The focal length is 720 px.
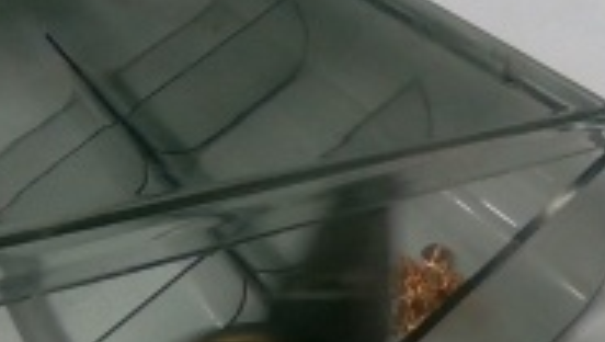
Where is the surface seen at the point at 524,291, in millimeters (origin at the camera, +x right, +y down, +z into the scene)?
(40, 22, 123)

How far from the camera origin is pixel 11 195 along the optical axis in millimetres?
241

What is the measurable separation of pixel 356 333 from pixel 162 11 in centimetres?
20.5

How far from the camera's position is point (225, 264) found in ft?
0.625

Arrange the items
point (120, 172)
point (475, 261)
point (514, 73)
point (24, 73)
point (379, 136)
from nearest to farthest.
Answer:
1. point (514, 73)
2. point (475, 261)
3. point (379, 136)
4. point (120, 172)
5. point (24, 73)

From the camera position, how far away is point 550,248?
119 millimetres

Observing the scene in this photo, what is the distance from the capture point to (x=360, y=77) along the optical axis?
0.679ft

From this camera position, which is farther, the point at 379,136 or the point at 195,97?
the point at 195,97

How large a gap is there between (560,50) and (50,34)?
159 mm

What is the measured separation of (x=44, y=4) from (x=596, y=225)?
185 mm

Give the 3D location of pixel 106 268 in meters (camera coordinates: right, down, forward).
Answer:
(-0.051, 0.026, 0.205)

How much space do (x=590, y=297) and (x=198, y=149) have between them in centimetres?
12.5

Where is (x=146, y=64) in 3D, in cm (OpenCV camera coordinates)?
(-5.1, -3.6, 26.0)

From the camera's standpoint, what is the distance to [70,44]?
25.1 cm

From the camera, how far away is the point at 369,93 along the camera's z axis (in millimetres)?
206

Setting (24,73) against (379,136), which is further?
(24,73)

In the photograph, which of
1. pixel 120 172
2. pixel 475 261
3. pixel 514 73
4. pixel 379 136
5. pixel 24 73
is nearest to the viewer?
pixel 514 73

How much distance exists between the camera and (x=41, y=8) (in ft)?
0.789

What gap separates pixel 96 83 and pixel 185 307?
0.104 m

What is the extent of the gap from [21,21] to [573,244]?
0.185 meters

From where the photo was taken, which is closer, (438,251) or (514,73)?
(514,73)

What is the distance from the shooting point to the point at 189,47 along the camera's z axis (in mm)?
257

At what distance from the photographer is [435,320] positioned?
0.108 meters
